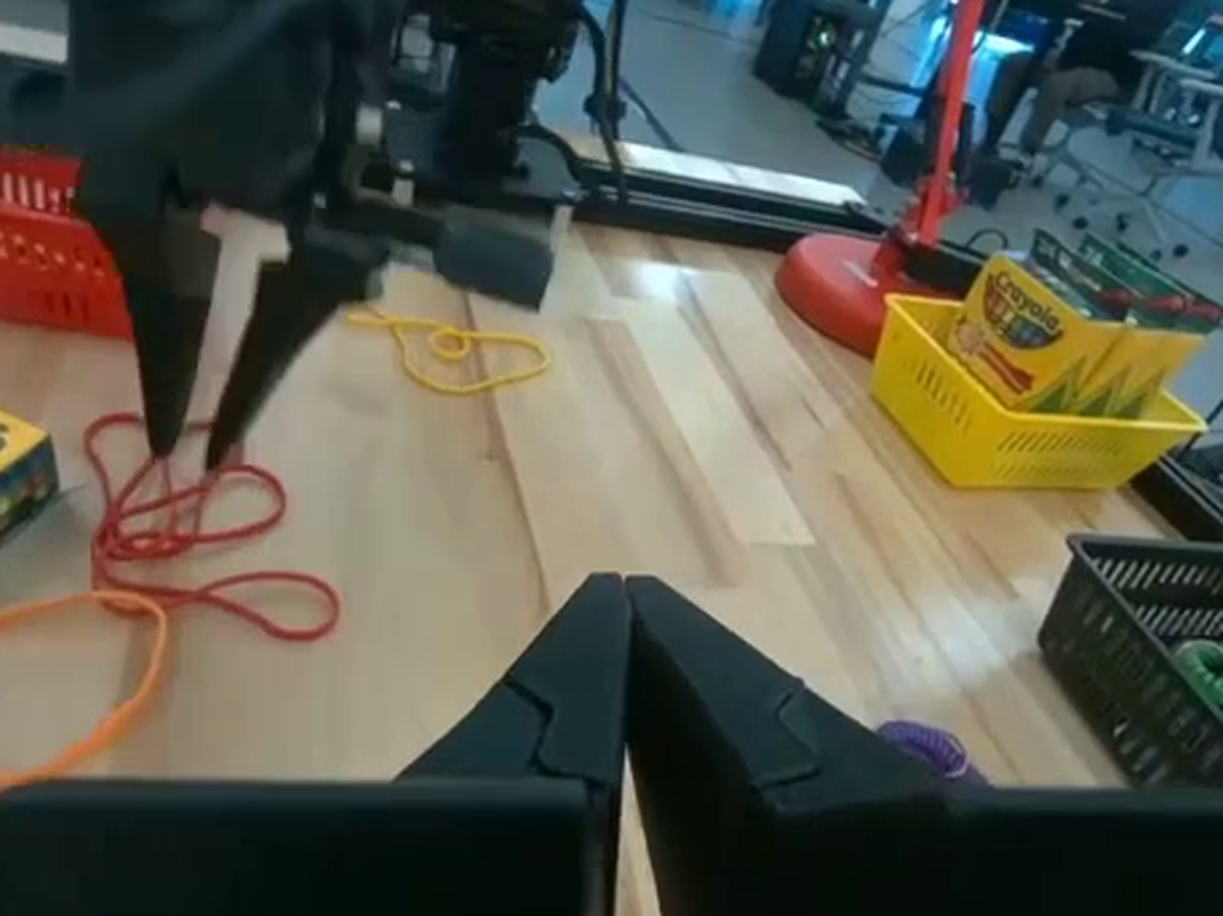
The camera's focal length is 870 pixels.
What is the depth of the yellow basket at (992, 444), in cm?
47.0
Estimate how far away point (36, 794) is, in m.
0.04
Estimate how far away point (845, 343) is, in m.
0.56
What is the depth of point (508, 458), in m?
0.38
